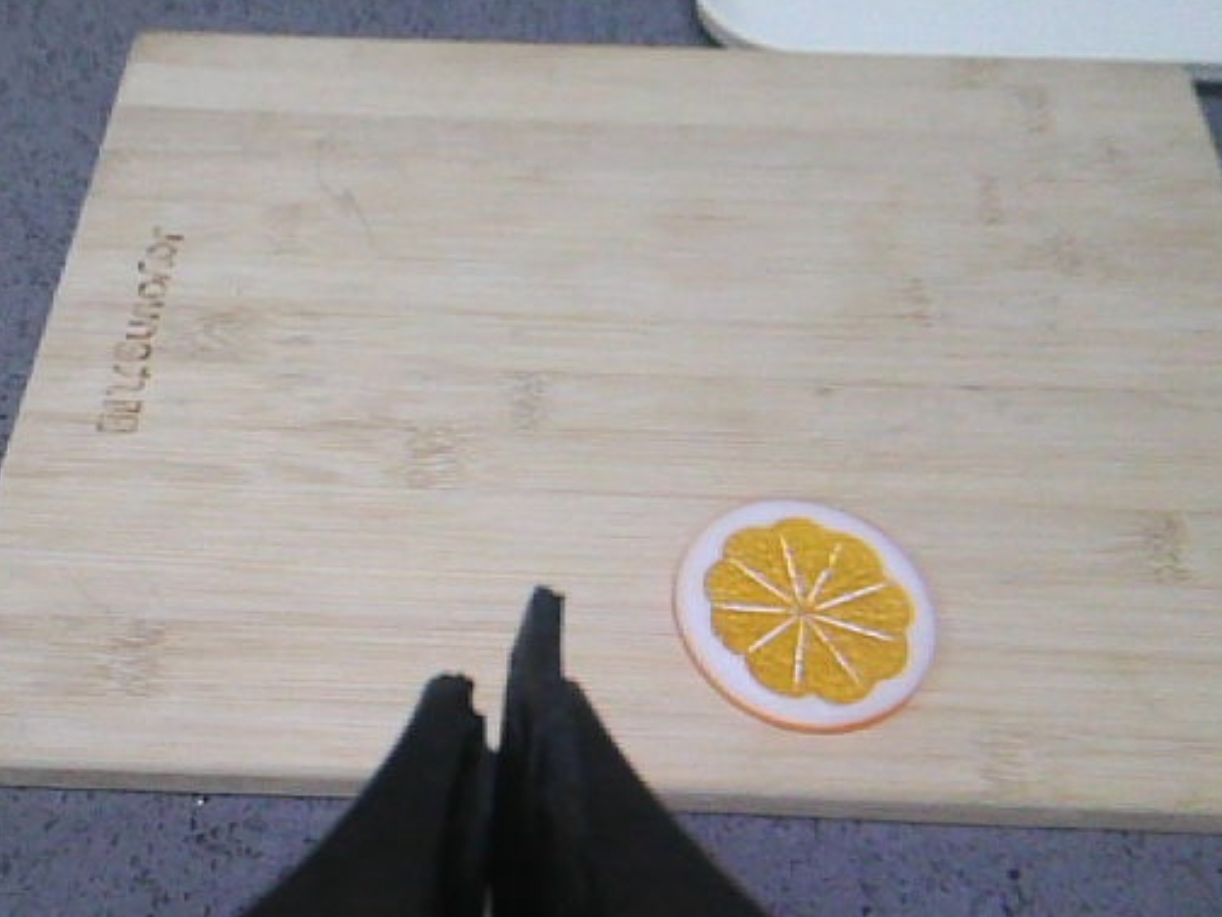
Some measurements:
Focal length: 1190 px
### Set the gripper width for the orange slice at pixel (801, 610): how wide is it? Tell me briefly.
The orange slice at pixel (801, 610) measures 5.8 cm across.

